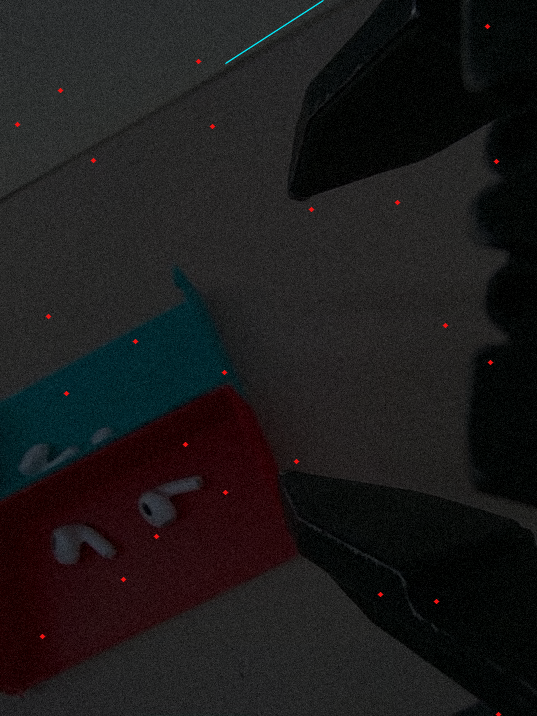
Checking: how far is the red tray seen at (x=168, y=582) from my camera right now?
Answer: roughly 7.7 inches
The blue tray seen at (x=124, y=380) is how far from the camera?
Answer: roughly 9.4 inches
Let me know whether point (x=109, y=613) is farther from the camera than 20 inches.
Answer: no
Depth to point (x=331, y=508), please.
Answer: roughly 3.0 inches
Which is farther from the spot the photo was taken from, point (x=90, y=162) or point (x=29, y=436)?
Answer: point (x=90, y=162)
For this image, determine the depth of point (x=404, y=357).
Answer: roughly 8.0 inches
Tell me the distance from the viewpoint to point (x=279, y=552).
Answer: roughly 7.3 inches
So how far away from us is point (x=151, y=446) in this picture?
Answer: roughly 8.3 inches
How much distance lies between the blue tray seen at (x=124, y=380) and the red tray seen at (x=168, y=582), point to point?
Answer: roughly 4.1 inches
